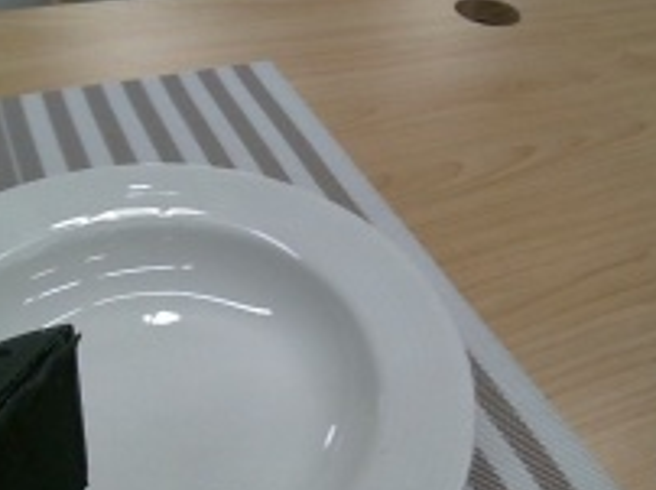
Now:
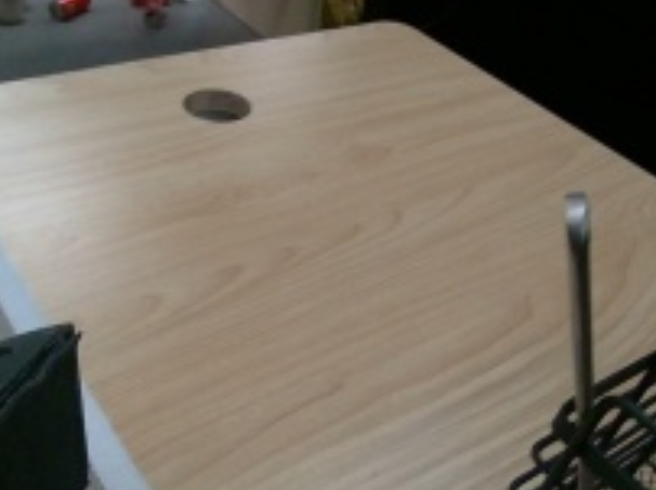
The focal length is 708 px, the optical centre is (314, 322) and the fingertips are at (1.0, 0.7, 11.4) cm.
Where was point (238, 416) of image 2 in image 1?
[550, 268]
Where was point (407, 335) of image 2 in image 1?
out of view
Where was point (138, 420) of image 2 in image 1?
[457, 259]
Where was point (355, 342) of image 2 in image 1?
[655, 220]
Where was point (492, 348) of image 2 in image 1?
out of view
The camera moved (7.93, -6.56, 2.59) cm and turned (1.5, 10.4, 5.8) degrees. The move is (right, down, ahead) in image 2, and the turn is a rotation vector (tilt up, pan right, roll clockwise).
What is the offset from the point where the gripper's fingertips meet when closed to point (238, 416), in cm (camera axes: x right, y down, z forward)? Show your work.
Match in image 1: (550, 268)
Lens distortion: small
Without the rotation = (550, 268) rotated by (-1.5, -10.4, -5.8) degrees = (408, 272)
Disparity in x = 408 - 238 = 170 px
Pixels from centre = 408 - 314 = 94 px
Depth = (focal length · move right - pixels from centre · move ahead) / disparity = (708 · 7.93 - 94 · 2.59) / 170 = (5614.44 - 243.46) / 170 = 5370.98 / 170 = 31.6 cm
Right of the camera = (x - centre x) · depth / focal length = (238 - 314) · 31.6 / 708 = -3.4 cm
Down from the camera = (y - centre y) · depth / focal length = (416 - 322) · 31.6 / 708 = 4.2 cm
Offset = (right, down, depth) - fingertips = (-3.4, 4.2, 31.6) - (1.0, 0.7, 11.4) = (-4.4, 3.5, 20.2) cm
Would closing now pinch that exact spot? no
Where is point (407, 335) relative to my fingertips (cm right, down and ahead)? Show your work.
Match in image 1: out of view, so can't triangulate
Depth by eye ≈ 36.4 cm
Right of the camera = (x - centre x) · depth / focal length = (407 - 314) · 36.4 / 708 = 4.8 cm
Down from the camera = (y - centre y) · depth / focal length = (335 - 322) · 36.4 / 708 = 0.7 cm
Offset = (right, down, depth) - fingertips = (4.8, 0.7, 36.4) - (1.0, 0.7, 11.4) = (3.8, 0.0, 25.0) cm
Would closing now pinch that exact spot? no
